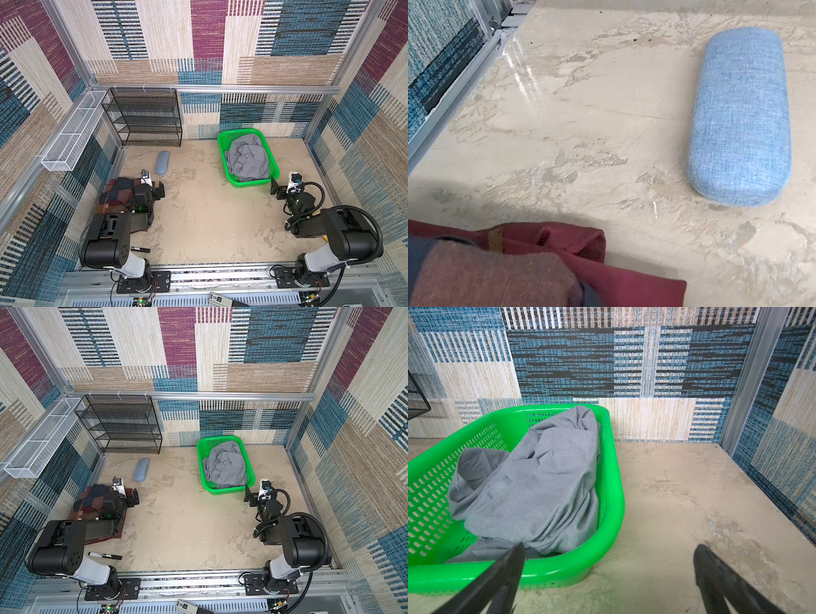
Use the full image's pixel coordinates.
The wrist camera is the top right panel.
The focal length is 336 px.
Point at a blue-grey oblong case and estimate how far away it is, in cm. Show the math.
Location: (740, 119)
Endpoints: (693, 115), (789, 118)
Apparent span = sqrt((789 - 693)**2 + (118 - 115)**2) = 96 px
Physical span ~ 5.9 cm
Depth = focal length * physical span / apparent span = 336 * 5.9 / 96 = 20.7 cm
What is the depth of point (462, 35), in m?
0.41
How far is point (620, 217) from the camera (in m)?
0.21
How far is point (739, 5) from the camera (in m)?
0.36
